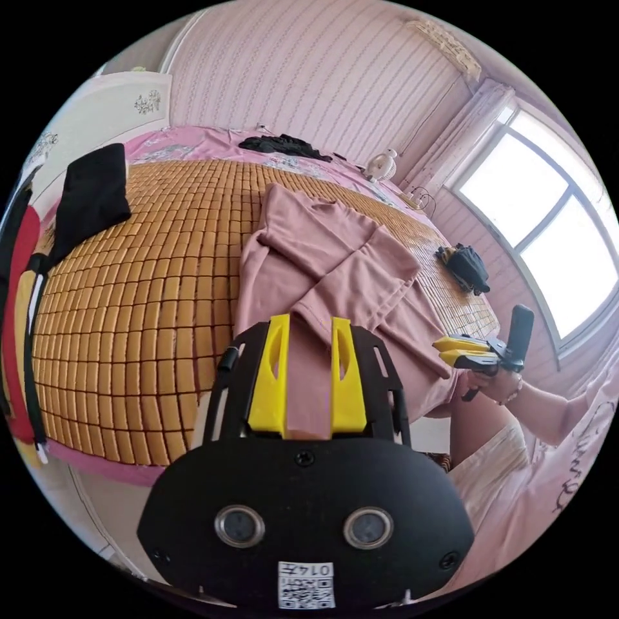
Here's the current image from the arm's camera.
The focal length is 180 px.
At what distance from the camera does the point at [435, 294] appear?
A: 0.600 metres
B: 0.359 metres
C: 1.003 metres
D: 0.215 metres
A: 0.600 metres
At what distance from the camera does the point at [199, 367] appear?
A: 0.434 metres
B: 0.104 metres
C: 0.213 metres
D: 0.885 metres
C: 0.213 metres
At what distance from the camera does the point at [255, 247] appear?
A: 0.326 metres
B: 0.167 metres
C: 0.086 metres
A: 0.326 metres
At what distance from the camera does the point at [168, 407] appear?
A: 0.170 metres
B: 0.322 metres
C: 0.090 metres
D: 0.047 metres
A: 0.170 metres
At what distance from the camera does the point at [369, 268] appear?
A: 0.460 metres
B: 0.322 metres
A: 0.460 metres
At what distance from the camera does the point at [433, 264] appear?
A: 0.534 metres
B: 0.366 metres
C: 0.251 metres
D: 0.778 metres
D: 0.778 metres
